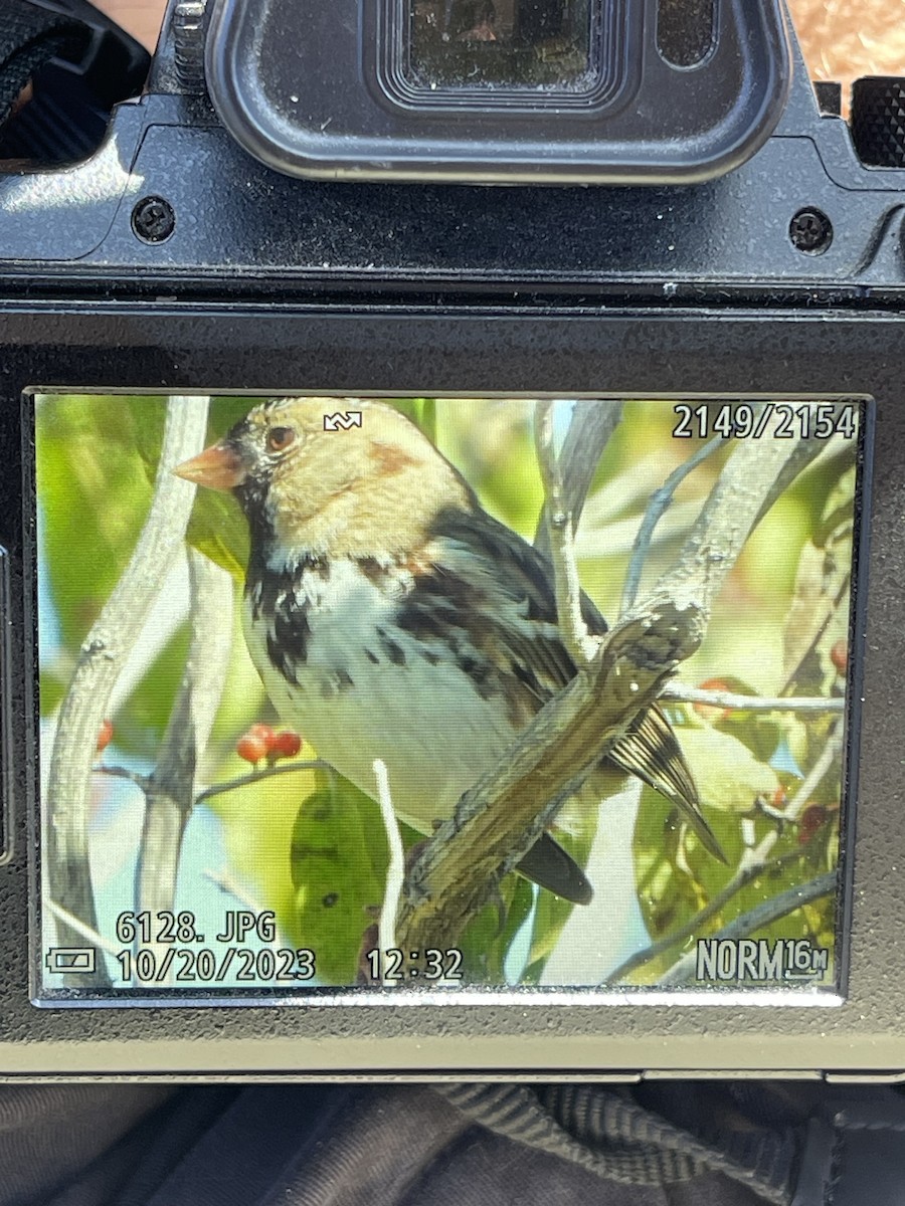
Estimate the distance between the camera and the spot at column 607, row 942.
1) 0.152 m 2) 0.041 m 3) 0.293 m 4) 0.079 m

1

Could you work out the distance between the photo on screen at column 440, row 694 and the spot at column 607, row 942?
1) 0.023 m 2) 0.007 m 3) 0.044 m 4) 0.013 m

1

Checking: how far is the spot at column 329, row 705 from the spot at column 78, row 744?

0.019 m.

Give me the range from the camera to the photo on screen.
1) 0.101 m 2) 0.218 m 3) 0.069 m 4) 0.148 m

4

Depth to the spot at column 796, row 178, please.
1) 0.101 m 2) 0.144 m

2

What distance is the spot at column 329, row 705 from the camera at?
1) 0.148 m 2) 0.314 m

1

